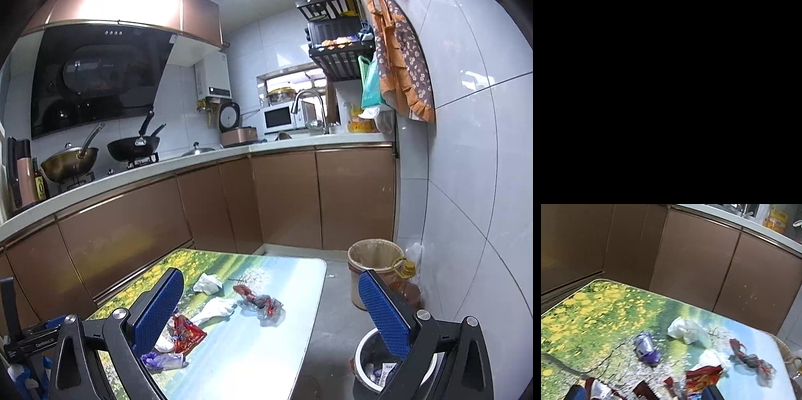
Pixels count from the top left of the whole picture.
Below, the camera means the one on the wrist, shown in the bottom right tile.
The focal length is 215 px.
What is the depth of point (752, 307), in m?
1.198
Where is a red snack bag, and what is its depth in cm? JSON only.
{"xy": [700, 376], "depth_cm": 31.4}
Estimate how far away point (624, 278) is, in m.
1.033
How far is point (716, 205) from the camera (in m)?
1.431
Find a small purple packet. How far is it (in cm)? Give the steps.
Position in the image: (645, 345)
Edge pixels: (638, 335), (654, 366)
Apparent size = sqrt((654 - 638)^2 + (366 - 335)^2) = 35 px
Real size ≈ 6.4 cm
Distance from the camera = focal length * real size / apparent size = 215 * 6.4 / 35 = 39.3 cm
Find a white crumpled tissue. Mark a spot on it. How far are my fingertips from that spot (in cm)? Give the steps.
Where the fingertips would meet: pixel (644, 387), depth ≈ 13.1 cm
White crumpled tissue: pixel (685, 330), depth ≈ 45.0 cm
Ahead = object depth - fingertip depth = 45.0 - 13.1 = 31.9 cm
Right of the fingertips ≈ 8.8 cm
Down from the fingertips ≈ -3.5 cm
Total distance = sqrt(ahead^2 + right^2 + down^2) = sqrt(31.9^2 + 8.8^2 + (-3.5)^2) = 33.3 cm
